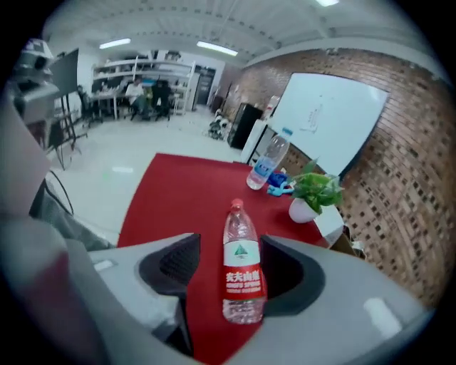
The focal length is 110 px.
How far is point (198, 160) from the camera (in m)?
0.40
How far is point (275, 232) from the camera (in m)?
0.28
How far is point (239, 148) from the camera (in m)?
2.66
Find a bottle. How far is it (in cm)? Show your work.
Pixel: (269, 160)
Edge pixels: (263, 154), (278, 164)
Apparent span = √((278 - 263)² + (164 - 154)²) = 18 px
Real span ≈ 5.4 cm
Depth = focal length × real span / apparent span = 110 × 5.4 / 18 = 33.0 cm
